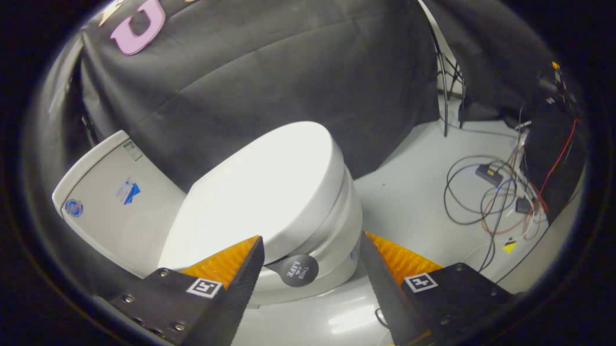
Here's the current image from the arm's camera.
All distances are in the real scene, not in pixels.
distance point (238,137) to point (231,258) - 63.7cm.
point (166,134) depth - 62.5cm.
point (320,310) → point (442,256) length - 34.4cm.
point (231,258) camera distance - 10.3cm.
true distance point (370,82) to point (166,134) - 82.7cm.
